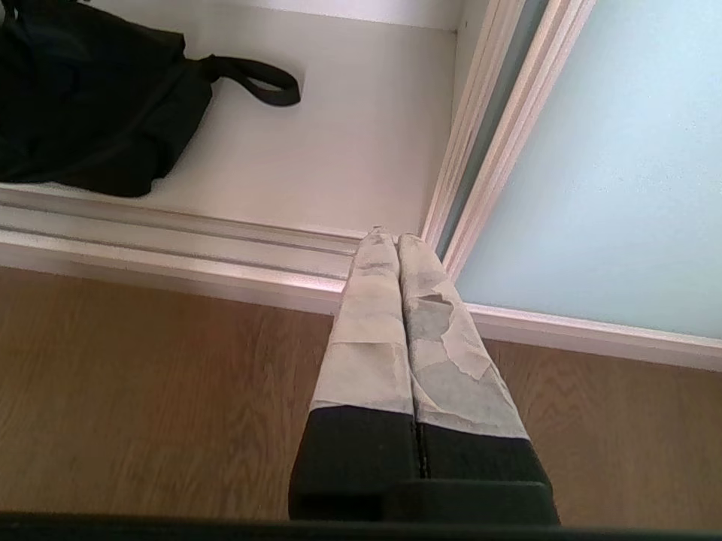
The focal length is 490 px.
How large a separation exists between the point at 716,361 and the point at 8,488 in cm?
105.0

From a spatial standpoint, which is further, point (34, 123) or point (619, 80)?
point (34, 123)

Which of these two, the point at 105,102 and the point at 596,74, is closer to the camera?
the point at 596,74

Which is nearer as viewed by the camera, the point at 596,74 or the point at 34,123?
the point at 596,74

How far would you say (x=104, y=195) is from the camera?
29.58 inches

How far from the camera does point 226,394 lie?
2.311ft

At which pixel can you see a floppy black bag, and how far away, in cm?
(69, 98), 74.7 cm

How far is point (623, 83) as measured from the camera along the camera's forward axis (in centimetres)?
33.8

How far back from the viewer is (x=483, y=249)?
0.558 meters

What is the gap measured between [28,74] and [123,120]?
206 mm

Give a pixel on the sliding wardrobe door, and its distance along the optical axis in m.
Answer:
(656, 164), 0.406 m

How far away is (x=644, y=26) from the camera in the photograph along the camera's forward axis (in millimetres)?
301

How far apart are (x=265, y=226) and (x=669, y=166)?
535mm

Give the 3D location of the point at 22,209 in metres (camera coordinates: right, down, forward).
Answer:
(-0.531, -0.096, 0.736)

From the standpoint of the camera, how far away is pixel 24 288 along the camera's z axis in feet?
2.475

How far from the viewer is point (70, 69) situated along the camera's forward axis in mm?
783

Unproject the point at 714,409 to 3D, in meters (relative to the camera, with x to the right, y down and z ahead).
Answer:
(0.555, 0.218, 0.758)

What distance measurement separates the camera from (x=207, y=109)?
833mm

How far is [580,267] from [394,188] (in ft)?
1.068
